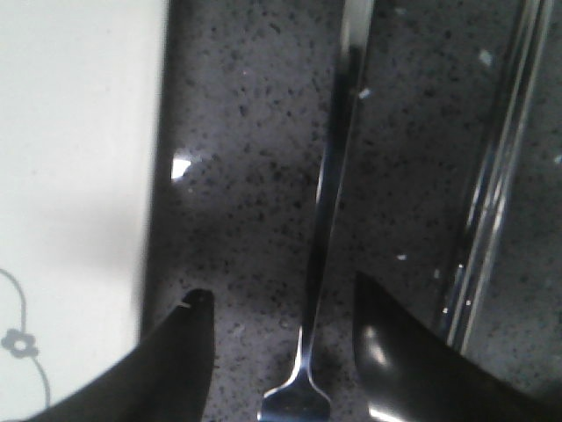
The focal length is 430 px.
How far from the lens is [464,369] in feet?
0.244

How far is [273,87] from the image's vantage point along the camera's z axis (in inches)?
5.12

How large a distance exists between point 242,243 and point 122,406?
0.080m

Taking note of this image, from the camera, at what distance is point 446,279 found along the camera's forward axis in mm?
149

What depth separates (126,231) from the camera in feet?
0.447

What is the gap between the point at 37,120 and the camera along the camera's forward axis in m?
0.128

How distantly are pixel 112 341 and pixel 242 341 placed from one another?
44 mm

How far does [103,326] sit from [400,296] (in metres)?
0.102

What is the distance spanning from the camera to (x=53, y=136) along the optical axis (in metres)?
0.129

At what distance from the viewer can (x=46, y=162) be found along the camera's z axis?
13.1cm

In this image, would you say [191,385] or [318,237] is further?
[318,237]

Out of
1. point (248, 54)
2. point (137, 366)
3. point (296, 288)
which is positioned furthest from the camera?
point (296, 288)

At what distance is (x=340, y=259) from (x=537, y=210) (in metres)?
0.067

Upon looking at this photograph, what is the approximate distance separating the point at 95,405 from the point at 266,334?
9.1 centimetres

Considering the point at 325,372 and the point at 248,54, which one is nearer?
the point at 248,54

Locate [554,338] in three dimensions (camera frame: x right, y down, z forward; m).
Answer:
(0.100, 0.050, 0.157)

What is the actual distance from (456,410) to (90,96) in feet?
0.390

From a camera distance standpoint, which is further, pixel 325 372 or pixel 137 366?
pixel 325 372

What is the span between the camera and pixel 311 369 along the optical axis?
0.157 m

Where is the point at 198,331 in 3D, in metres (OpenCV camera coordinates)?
(-0.017, 0.028, 0.092)

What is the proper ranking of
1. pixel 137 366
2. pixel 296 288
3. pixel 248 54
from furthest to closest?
pixel 296 288
pixel 248 54
pixel 137 366

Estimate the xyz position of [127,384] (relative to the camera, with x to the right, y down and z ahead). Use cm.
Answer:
(-2.5, 3.0, 7.2)

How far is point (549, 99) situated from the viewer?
13.5 cm
